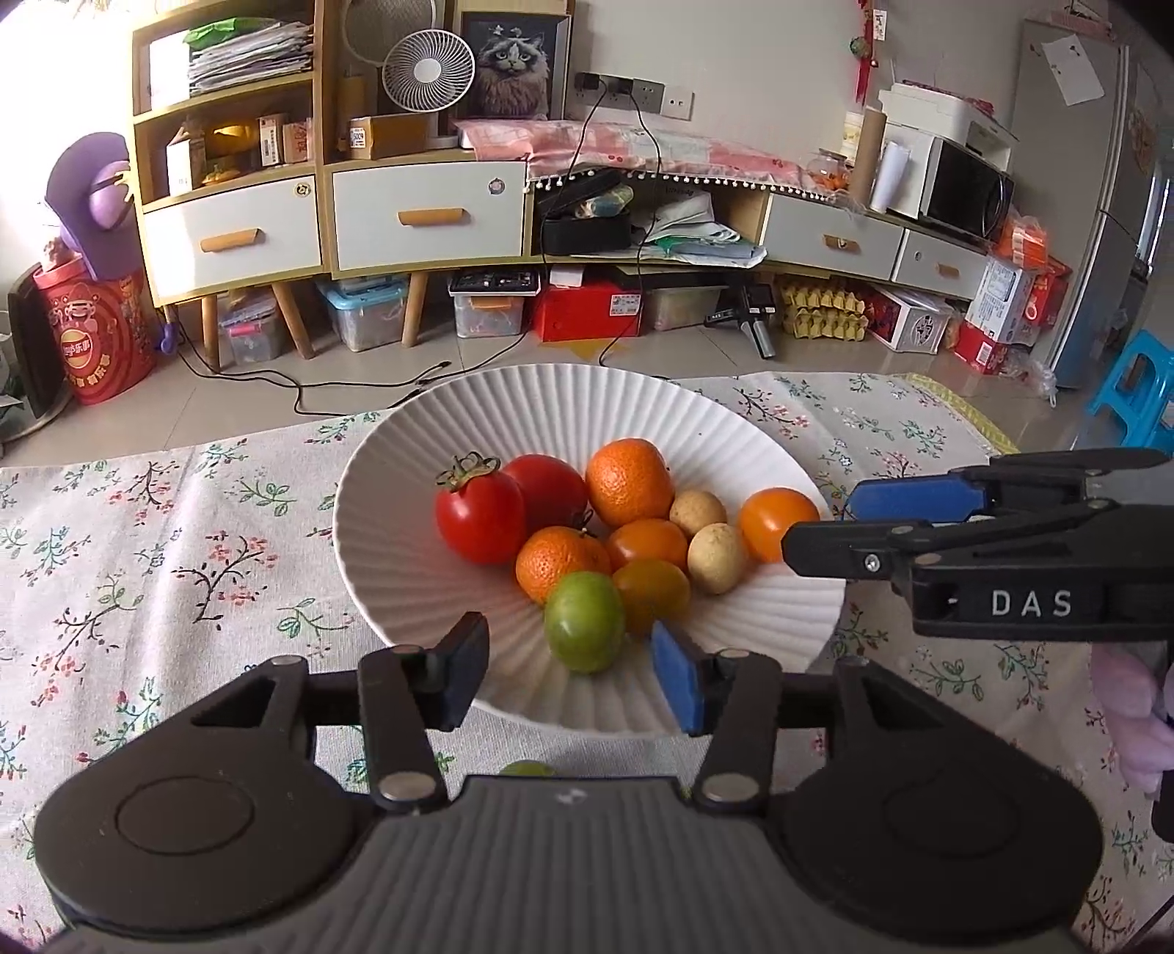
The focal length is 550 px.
In this photo, with respect to the floral cloth at (x=156, y=574), does the green fruit at (x=585, y=607) appear left or right?
Answer:
right
Compared to the white ribbed plate at (x=409, y=588), is the floral cloth at (x=156, y=574) more to the left or to the right in this photo?
Answer:
left
Based on the image, is the green fruit at (x=585, y=607) more than 0.01 metres across? Return a boolean.
Answer:
true
